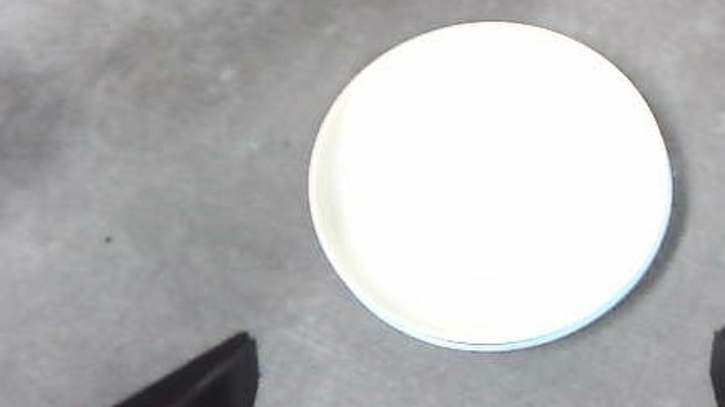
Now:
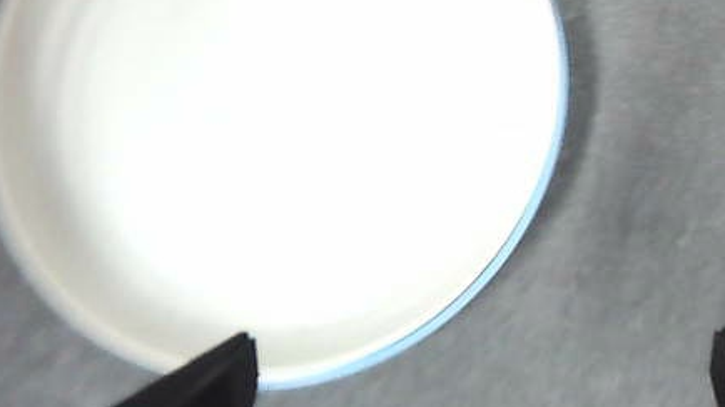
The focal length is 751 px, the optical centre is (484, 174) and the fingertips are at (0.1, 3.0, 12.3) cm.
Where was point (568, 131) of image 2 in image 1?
[663, 242]
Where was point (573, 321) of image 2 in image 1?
[651, 360]
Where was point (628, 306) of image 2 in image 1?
[690, 358]
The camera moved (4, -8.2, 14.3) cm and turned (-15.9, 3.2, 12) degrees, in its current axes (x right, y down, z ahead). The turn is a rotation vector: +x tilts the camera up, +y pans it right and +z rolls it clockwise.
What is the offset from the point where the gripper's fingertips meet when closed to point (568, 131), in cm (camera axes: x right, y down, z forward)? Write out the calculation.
Same point in image 1: (663, 242)
Lens distortion: small
Without the rotation = (663, 242) rotated by (15.9, -3.2, -12) degrees = (611, -1)
Disparity in y = -1 − 131 = -132 px
Pixels from centre = -1 − 174 = -175 px
Depth = (focal length × move down − pixels from centre × move ahead) ÷ disparity = (751 × (-8.2) − (-175) × 14.3) ÷ (-132) = (-6158.2 − (-2502.5)) ÷ (-132) = -3655.7 ÷ (-132) = 27.7 cm
Right of the camera = (x − centre x) × depth ÷ focal length = (568 − 484) × 27.7 ÷ 751 = 3.1 cm
Down from the camera = (y − centre y) × depth ÷ focal length = (131 − 174) × 27.7 ÷ 751 = -1.6 cm
Offset = (right, down, depth) − fingertips = (3.1, -1.6, 27.7) − (0.1, 3.0, 12.3) = (3.0, -4.6, 15.4) cm
Is that point where the fingertips would close? no
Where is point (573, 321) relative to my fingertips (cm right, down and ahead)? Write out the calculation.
Same point in image 1: (651, 360)
Lens distortion: small
Without the rotation = (651, 360) rotated by (15.9, -3.2, -12) degrees = (617, 116)
Disparity in y = 116 − 321 = -205 px
Pixels from centre = 116 − 174 = -58 px
Depth = (focal length × move down − pixels from centre × move ahead) ÷ disparity = (751 × (-8.2) − (-58) × 14.3) ÷ (-205) = (-6158.2 − (-829.4)) ÷ (-205) = -5328.8 ÷ (-205) = 26.0 cm
Right of the camera = (x − centre x) × depth ÷ focal length = (573 − 484) × 26.0 ÷ 751 = 3.1 cm
Down from the camera = (y − centre y) × depth ÷ focal length = (321 − 174) × 26.0 ÷ 751 = 5.1 cm
Offset = (right, down, depth) − fingertips = (3.1, 5.1, 26.0) − (0.1, 3.0, 12.3) = (3.0, 2.1, 13.7) cm
Is that point where the fingertips would close? no
